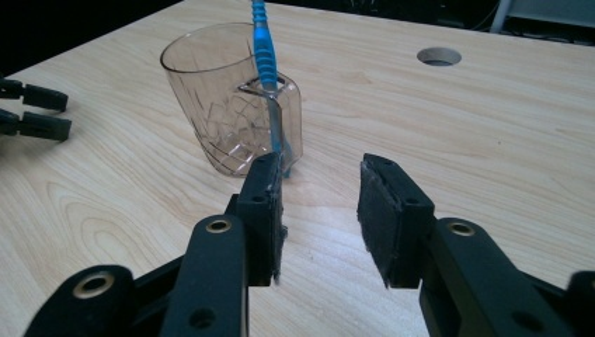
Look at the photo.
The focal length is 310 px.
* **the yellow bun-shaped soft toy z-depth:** Not in this picture
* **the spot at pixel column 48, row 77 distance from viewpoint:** 18in
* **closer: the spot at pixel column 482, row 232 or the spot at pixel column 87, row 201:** The spot at pixel column 482, row 232
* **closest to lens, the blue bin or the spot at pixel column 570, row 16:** Not in frame
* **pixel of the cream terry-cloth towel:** No cream terry-cloth towel in this image
